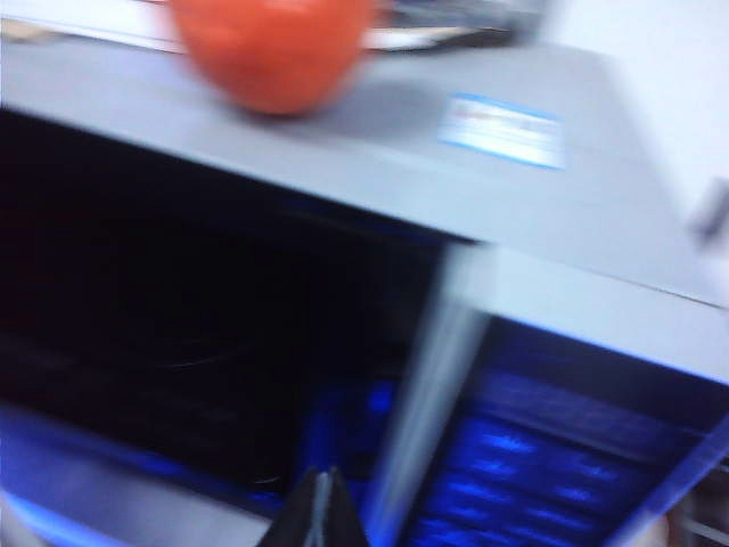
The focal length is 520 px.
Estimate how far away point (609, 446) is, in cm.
14.9
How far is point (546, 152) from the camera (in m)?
0.211
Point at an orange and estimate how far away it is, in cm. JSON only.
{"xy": [275, 51], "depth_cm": 15.1}
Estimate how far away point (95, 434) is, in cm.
31.0
